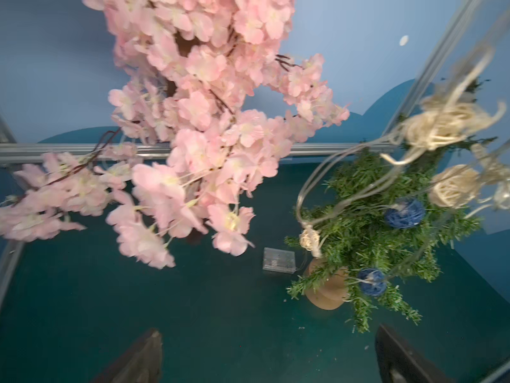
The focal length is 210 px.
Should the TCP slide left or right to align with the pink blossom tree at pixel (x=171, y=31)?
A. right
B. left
B
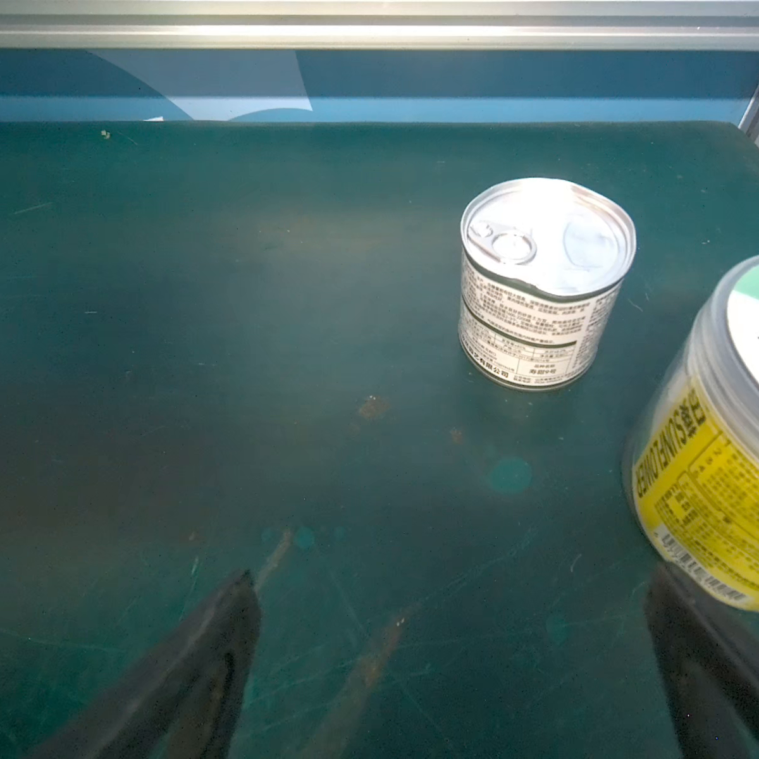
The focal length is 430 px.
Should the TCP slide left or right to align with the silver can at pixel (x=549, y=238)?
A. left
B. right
B
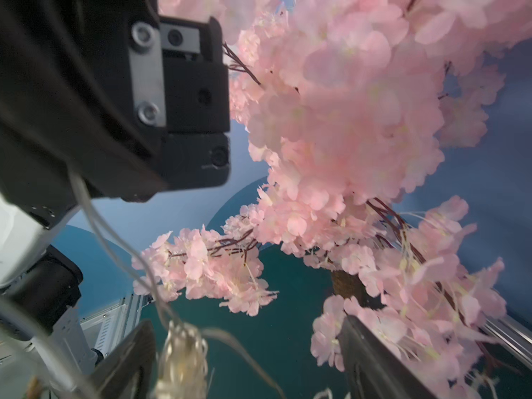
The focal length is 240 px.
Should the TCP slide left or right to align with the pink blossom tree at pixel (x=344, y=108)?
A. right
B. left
A
